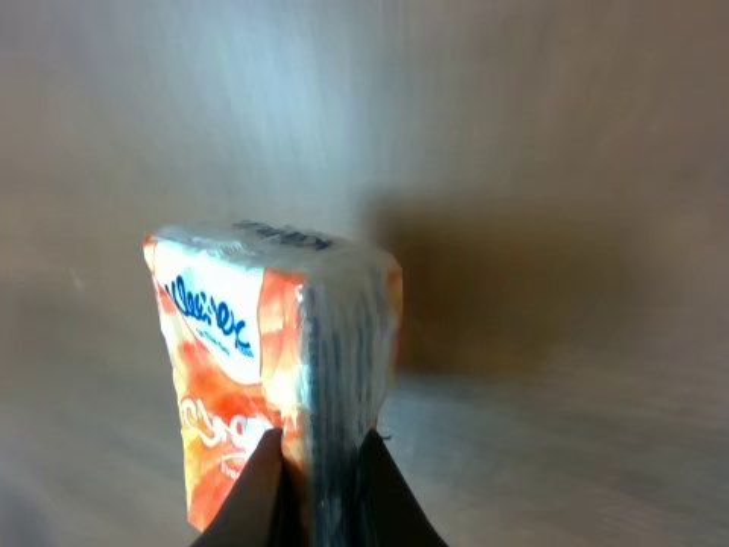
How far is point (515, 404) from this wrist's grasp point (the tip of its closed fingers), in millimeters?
53

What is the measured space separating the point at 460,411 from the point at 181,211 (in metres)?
0.107

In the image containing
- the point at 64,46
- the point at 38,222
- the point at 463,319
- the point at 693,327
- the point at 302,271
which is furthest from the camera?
the point at 38,222

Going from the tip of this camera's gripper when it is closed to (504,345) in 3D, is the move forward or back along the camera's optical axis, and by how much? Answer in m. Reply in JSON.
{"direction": "forward", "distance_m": 0.026}

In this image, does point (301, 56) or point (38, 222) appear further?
point (38, 222)

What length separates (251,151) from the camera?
0.140 m

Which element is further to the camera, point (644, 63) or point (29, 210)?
point (29, 210)

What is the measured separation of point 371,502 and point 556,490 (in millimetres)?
78

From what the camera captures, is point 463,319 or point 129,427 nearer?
point 463,319

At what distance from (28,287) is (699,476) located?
10.28 inches

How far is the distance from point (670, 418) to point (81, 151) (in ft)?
0.655

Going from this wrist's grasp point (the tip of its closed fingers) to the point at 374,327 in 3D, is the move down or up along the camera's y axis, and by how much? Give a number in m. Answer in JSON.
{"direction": "up", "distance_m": 0.026}

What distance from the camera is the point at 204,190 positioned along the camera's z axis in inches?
6.01

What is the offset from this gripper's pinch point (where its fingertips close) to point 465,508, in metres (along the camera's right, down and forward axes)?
(0.036, 0.030, 0.044)

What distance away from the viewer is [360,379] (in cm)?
8.0

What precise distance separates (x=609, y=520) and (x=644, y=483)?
0.014m

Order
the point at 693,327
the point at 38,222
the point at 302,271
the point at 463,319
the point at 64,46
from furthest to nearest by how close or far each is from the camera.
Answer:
the point at 38,222
the point at 64,46
the point at 463,319
the point at 693,327
the point at 302,271

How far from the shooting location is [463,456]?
0.134 metres

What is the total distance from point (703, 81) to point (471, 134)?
41 mm

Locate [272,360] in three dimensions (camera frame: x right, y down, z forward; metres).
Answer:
(-0.015, 0.015, 0.081)

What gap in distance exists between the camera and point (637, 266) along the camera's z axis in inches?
4.06

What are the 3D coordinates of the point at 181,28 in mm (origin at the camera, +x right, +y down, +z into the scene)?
(-54, -72, 140)

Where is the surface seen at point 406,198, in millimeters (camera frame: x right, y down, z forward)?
(10, -18, 122)

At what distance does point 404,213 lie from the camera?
0.123 metres

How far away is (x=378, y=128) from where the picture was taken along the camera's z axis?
0.120 m

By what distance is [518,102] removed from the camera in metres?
0.105

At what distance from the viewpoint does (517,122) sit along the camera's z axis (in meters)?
0.106
